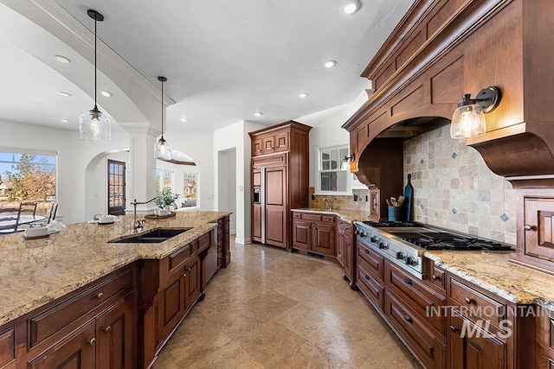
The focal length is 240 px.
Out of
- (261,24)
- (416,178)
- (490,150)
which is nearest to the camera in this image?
(490,150)

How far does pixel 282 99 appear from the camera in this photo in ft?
13.9

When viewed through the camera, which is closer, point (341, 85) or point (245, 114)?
point (341, 85)

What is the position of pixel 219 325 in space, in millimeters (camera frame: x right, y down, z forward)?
(-563, 1380, 2316)

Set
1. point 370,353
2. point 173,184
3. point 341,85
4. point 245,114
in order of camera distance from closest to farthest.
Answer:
point 370,353 < point 341,85 < point 245,114 < point 173,184

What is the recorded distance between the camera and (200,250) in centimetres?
254

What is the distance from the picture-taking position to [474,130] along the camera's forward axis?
1.19 metres

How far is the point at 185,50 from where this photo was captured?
2660 millimetres

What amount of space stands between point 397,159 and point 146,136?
146 inches

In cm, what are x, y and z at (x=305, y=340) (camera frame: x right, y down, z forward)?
(25, 138, 208)

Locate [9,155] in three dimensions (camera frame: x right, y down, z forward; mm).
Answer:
(-6276, -692, 5566)

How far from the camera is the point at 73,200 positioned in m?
6.62

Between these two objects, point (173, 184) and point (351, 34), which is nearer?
point (351, 34)

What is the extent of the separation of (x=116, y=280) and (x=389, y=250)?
207 centimetres

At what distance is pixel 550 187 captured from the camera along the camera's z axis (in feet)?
3.83

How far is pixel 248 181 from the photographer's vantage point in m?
5.59

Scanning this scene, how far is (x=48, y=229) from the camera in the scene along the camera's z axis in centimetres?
208

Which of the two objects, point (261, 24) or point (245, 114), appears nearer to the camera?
point (261, 24)

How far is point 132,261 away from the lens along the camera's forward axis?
4.86ft

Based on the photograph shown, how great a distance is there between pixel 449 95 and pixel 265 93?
2944mm

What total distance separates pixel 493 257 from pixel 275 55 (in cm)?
274

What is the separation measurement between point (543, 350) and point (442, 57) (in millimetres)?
1603

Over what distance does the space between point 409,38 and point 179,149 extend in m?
6.06
